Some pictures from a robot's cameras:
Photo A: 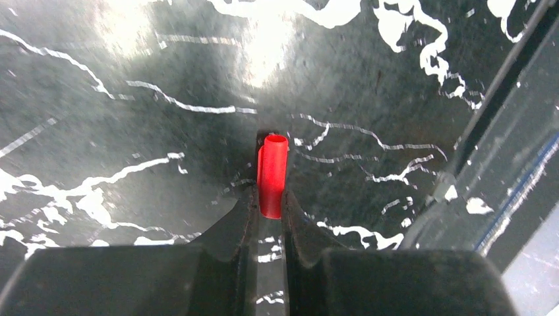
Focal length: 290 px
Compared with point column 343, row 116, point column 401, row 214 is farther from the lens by 4.4 centimetres.
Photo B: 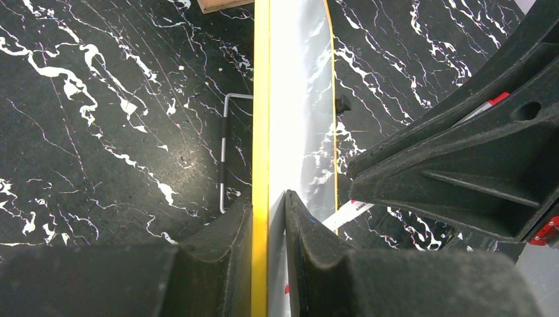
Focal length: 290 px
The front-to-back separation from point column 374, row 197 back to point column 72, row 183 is 15.9 centimetres.
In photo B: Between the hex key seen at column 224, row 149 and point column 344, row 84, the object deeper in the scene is point column 344, row 84.
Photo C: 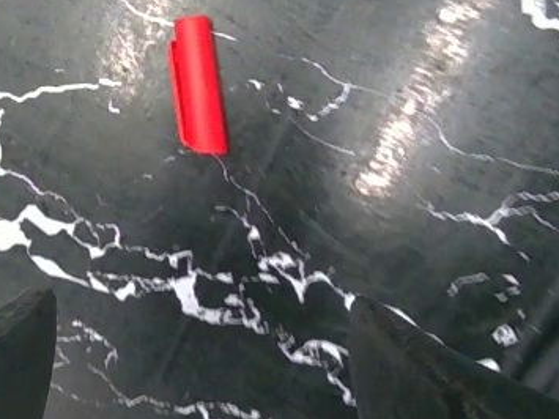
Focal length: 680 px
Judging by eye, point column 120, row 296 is 23.1 centimetres from the camera.
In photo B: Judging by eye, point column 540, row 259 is 49.6 centimetres from the camera.
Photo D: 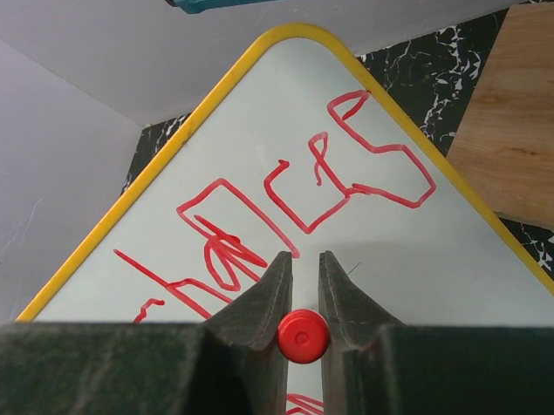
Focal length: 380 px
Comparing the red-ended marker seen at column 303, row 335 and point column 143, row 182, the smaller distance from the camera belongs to the red-ended marker seen at column 303, row 335.
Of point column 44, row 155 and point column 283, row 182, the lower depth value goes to point column 283, row 182.
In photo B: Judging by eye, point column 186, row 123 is 35.0 centimetres from the camera.
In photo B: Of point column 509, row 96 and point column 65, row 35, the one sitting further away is point column 65, row 35.
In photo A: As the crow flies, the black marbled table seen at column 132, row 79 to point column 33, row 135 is 4.5 centimetres.
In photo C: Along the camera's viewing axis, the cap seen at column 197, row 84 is 20.8 centimetres out.
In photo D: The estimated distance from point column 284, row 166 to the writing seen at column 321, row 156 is 1.7 centimetres.
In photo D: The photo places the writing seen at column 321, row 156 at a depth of 17.3 centimetres.
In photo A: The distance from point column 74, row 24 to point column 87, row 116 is 3.4 centimetres.
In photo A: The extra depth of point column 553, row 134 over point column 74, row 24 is 9.8 centimetres.
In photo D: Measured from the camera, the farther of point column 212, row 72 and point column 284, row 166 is point column 212, row 72.
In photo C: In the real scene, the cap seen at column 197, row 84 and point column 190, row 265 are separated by 6.1 centimetres, point to point.
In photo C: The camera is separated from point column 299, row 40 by 21.5 centimetres.
